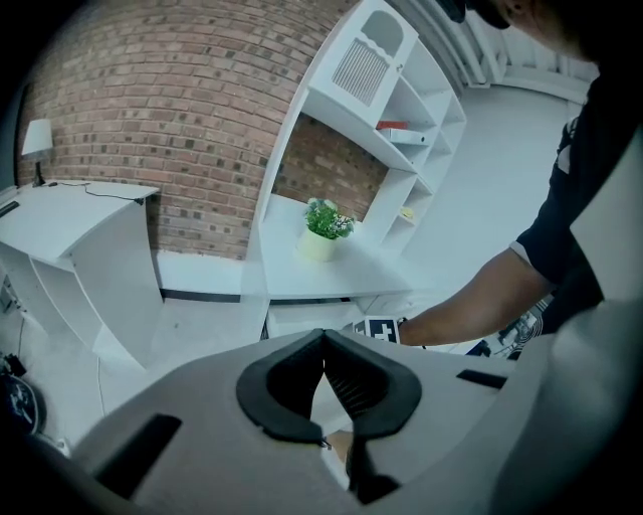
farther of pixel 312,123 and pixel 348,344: pixel 312,123
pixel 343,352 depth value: 76 mm
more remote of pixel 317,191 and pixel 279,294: pixel 317,191
